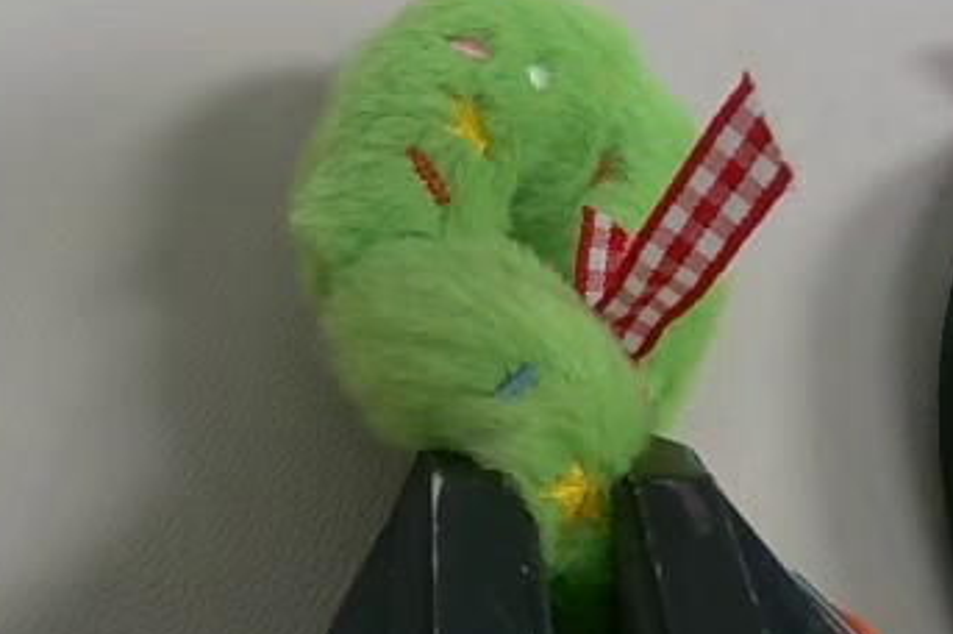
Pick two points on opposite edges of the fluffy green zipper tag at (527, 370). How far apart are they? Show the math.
Physical size ~ 3.7 cm
Edge pixels: (311, 303), (674, 416)
Size in the image = sqrt((674 - 311)**2 + (416 - 303)**2) = 380 px
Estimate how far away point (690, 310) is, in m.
0.11
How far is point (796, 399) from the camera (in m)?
0.14
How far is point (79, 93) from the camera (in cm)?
13.2
